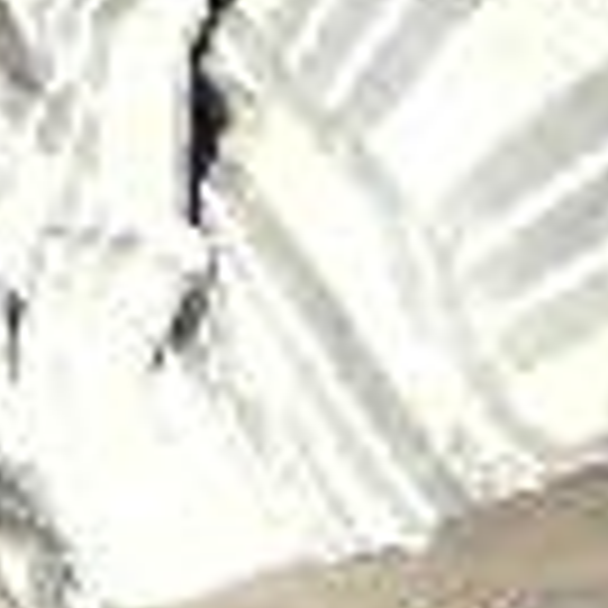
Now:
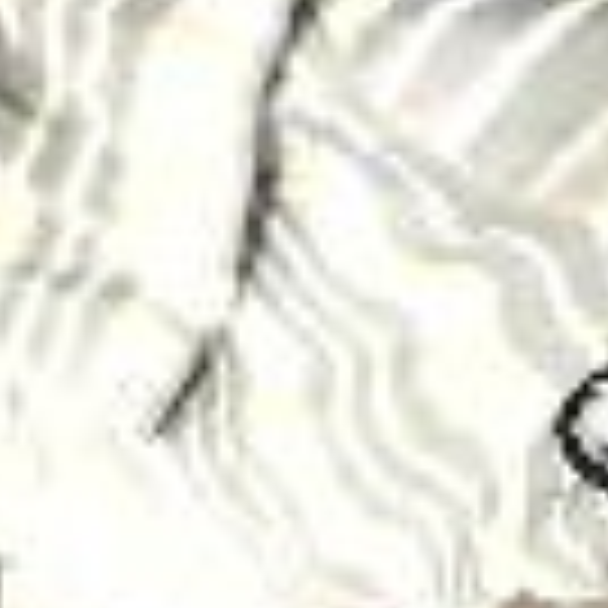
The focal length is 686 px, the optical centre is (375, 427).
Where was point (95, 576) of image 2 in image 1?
[191, 577]
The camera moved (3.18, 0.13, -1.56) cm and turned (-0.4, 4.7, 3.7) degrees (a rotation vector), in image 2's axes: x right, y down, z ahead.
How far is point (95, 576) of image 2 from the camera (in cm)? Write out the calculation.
In image 1: (191, 577)
Lens distortion: too large to triangulate
Depth by eye ≈ 32.9 cm
